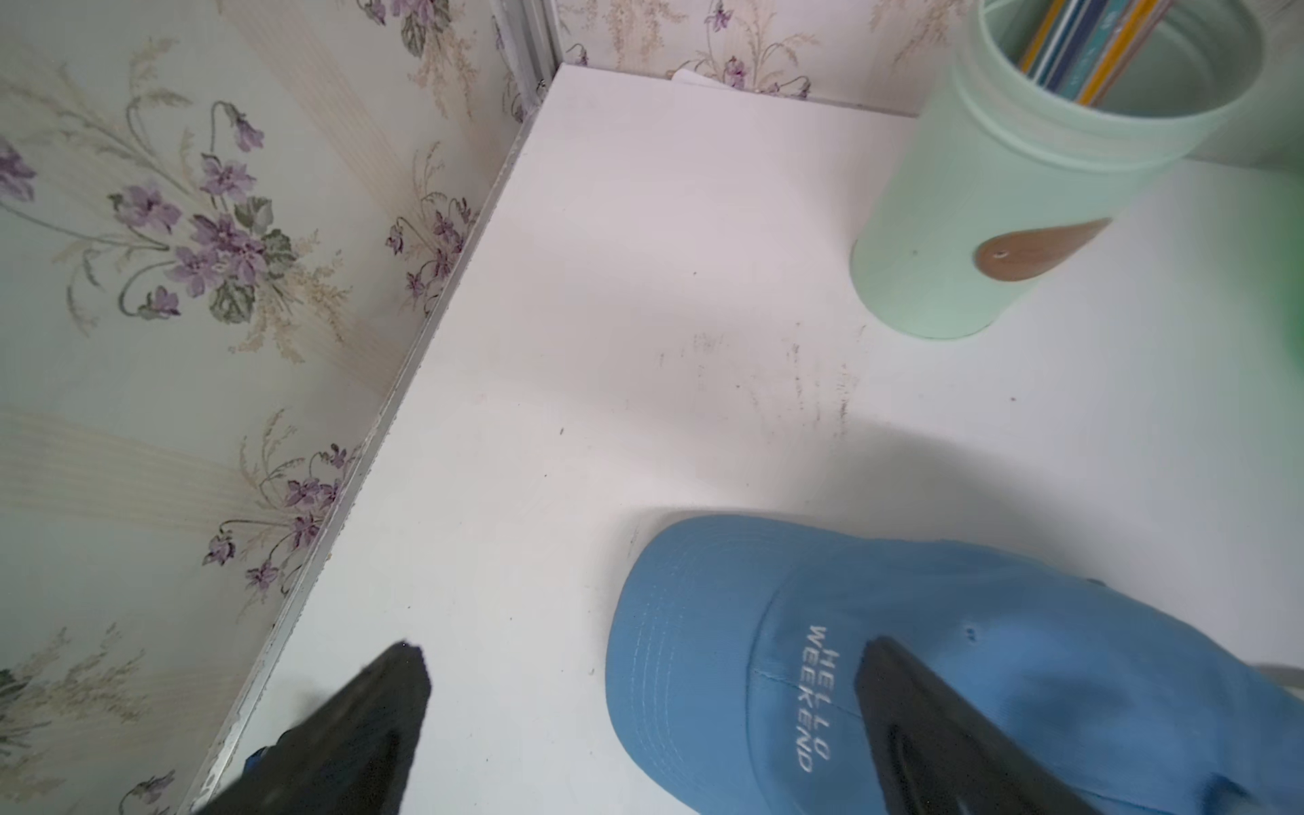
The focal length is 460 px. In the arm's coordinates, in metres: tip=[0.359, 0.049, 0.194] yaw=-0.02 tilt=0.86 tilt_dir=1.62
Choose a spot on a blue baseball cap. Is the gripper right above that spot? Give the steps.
Blue baseball cap: at (754, 606)
Going straight down, the gripper lands at: (666, 626)
Gap right in the picture ~ 0.043 m
Gap up in the picture ~ 0.009 m
Picture right, in the arm's axes = (cos(yaw), sin(yaw)) = (cos(-0.02), sin(-0.02)) = (1.000, -0.020)
Picture up, in the arm's axes = (-sin(yaw), cos(yaw)) = (0.020, 1.000)
Move = gap right * picture right + gap up * picture up = 0.043 * (1.000, -0.020) + 0.009 * (0.020, 1.000) = (0.043, 0.008) m
Target = tip + move = (0.359, 0.049) + (0.043, 0.008) = (0.402, 0.057) m
Length of the move = sqrt(0.043**2 + 0.008**2) = 0.044 m
Lined up (within 0.02 m)? 0.044 >= 0.02, so no
